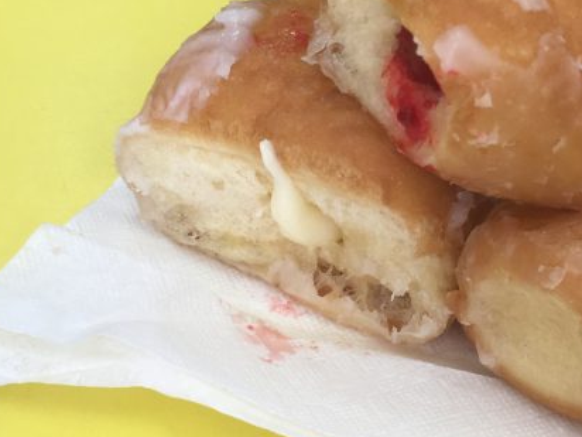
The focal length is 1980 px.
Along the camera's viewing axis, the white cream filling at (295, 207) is 31.3 centimetres out.
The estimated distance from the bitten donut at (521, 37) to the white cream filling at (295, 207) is 5.0 centimetres.
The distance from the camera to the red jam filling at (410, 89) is 29.7 centimetres.
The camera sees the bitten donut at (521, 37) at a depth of 28.6 centimetres.
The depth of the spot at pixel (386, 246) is 30.8 centimetres.
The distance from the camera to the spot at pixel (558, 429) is 29.5 centimetres.
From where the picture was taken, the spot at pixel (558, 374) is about 29.3 centimetres away.
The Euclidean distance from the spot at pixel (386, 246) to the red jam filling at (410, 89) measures 2.7 centimetres.
